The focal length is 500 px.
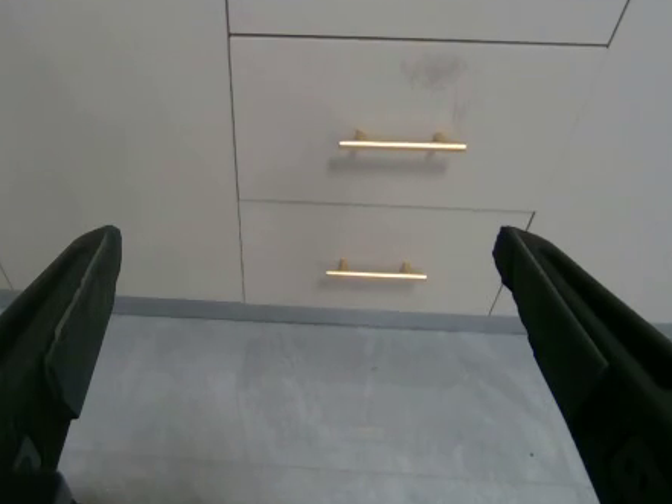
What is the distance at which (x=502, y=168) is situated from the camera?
679mm

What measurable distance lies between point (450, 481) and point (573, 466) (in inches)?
6.91

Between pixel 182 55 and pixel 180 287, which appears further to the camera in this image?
pixel 180 287

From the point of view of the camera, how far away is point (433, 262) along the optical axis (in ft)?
2.619

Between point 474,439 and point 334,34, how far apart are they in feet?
1.899

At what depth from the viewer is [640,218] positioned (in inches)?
29.74

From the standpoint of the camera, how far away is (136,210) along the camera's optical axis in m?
0.695

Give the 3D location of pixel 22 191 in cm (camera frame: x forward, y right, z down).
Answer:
(65.8, -44.6, -8.7)

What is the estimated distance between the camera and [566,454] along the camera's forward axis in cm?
73.9

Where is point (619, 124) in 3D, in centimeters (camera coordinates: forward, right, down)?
(64.2, 33.9, -15.5)

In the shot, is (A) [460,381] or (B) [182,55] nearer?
(B) [182,55]

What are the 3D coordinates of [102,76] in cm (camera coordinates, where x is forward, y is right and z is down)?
(55.0, -27.2, -20.5)

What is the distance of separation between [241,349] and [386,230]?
1.005 feet

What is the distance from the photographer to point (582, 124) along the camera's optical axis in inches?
25.12

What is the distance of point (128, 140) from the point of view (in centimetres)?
61.3

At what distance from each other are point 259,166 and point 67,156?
25.7 cm

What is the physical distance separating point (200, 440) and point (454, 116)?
21.95 inches

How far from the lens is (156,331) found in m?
0.819

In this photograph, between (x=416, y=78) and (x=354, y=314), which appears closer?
(x=416, y=78)

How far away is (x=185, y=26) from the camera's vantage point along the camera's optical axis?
51.9cm

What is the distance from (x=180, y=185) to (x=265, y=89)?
0.617ft
